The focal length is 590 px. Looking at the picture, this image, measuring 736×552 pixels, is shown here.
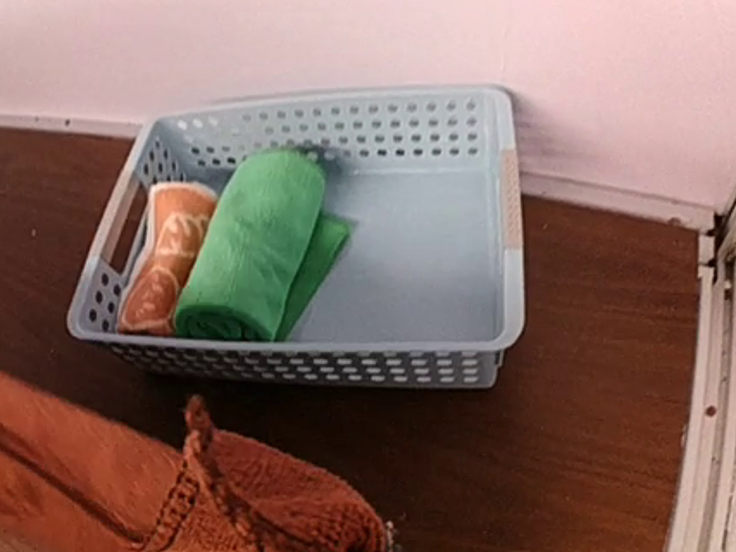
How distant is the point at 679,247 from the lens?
0.40 metres

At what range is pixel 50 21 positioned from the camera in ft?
1.64

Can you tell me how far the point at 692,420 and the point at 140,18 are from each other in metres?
0.55

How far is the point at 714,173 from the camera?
0.40 meters

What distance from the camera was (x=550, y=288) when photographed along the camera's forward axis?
0.41 meters

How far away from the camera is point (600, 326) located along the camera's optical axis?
0.39 metres

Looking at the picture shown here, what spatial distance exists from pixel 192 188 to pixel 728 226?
430 millimetres

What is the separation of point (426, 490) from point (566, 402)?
0.11 meters

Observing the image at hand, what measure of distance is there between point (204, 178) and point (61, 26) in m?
0.24

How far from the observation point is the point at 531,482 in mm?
339

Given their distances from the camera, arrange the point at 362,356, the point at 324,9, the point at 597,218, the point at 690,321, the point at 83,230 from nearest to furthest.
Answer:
1. the point at 362,356
2. the point at 690,321
3. the point at 324,9
4. the point at 597,218
5. the point at 83,230

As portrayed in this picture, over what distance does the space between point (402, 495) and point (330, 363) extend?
9.7 cm

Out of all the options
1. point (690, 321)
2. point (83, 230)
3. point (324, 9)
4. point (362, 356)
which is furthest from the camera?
point (83, 230)

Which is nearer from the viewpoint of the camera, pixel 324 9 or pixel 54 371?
pixel 324 9

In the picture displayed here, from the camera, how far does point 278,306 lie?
0.40m

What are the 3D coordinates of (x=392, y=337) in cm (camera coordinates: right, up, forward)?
(1.7, -4.2, 40.5)

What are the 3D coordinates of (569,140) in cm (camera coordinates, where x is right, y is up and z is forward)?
(15.8, 10.5, 43.0)

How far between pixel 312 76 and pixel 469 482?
33.5 centimetres

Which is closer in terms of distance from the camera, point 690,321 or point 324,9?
point 690,321

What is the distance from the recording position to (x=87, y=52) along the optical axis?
529 mm

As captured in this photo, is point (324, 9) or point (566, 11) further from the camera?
point (324, 9)

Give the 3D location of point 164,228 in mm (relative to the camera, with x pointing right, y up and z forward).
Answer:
(-149, 34, 411)

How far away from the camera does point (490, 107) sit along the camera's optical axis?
410 mm
